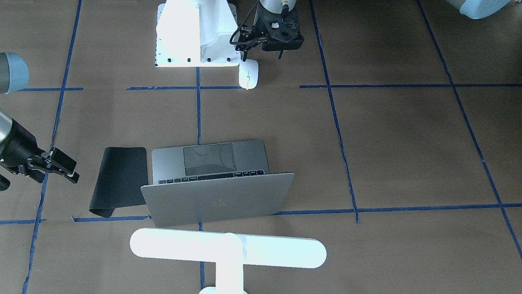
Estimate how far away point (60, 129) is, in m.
0.92
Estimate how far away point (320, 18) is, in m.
1.13
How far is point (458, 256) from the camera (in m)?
0.82
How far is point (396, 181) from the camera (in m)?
0.90
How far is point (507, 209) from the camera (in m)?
0.88
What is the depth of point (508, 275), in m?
0.81
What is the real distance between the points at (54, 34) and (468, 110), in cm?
131.8
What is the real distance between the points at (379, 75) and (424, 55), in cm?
18.6
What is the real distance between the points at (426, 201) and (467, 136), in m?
0.27
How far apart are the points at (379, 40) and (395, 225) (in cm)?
64.7
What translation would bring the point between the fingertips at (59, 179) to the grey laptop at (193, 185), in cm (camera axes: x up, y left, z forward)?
-1.1, -29.8, -7.5
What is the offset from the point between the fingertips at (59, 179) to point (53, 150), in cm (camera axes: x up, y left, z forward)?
5.5, -3.8, -10.1
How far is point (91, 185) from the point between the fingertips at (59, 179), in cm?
13.3
